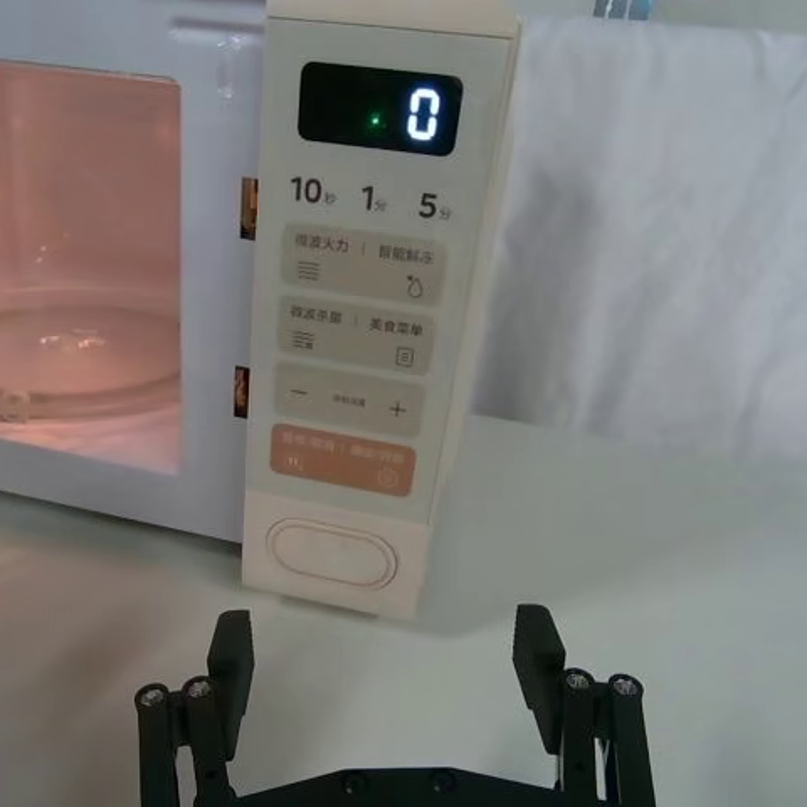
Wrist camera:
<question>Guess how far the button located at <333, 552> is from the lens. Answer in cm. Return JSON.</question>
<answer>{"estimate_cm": 28.5}</answer>
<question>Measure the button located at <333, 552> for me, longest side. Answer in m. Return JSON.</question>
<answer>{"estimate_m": 0.056}</answer>
